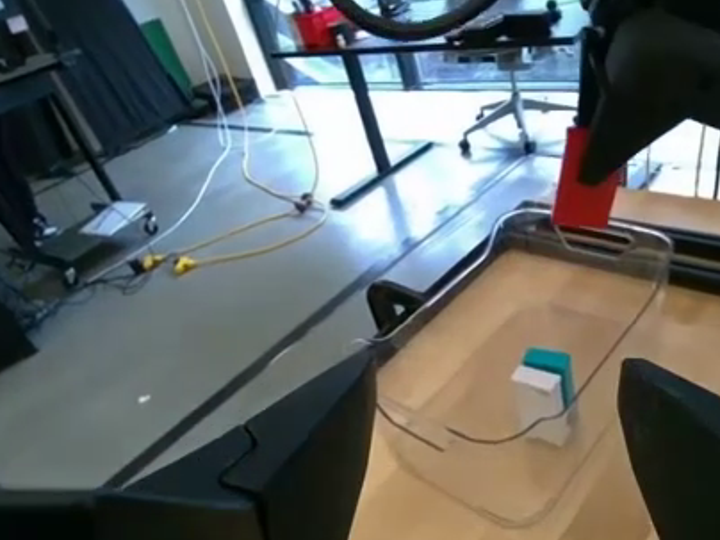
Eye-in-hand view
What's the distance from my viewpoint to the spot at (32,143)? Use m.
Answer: The depth is 3.753 m.
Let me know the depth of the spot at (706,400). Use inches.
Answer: The spot at (706,400) sits about 3.1 in away.
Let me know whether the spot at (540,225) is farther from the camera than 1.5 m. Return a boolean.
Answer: false
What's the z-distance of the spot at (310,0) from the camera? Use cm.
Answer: Around 257.8 cm.
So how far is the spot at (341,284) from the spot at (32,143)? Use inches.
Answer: 95.0 in
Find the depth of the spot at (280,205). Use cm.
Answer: Roughly 331.5 cm.
